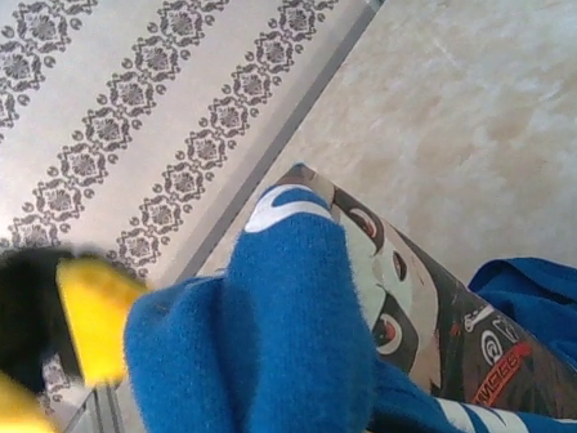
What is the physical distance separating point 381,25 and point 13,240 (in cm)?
58.8

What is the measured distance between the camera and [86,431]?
70.8cm

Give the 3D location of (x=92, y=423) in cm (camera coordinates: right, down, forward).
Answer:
(-28.7, 30.2, 71.1)

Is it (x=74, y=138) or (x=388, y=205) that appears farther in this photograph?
(x=74, y=138)

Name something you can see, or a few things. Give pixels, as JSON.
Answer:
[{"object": "blue cloth", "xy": [267, 353]}]

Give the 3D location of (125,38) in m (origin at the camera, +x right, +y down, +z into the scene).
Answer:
(-0.219, -0.240, 0.682)

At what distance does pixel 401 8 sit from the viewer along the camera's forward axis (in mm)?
702

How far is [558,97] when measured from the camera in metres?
0.410

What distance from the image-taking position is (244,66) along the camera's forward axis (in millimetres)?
762

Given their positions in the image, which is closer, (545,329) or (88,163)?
(545,329)

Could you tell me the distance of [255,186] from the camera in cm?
75.1

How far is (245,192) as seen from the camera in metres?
0.766

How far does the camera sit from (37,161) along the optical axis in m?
0.671

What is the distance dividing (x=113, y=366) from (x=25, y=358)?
4.4 cm

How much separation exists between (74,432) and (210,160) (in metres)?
0.464

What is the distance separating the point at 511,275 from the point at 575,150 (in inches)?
4.30

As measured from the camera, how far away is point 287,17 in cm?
77.3

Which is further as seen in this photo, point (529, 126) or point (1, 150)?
point (1, 150)
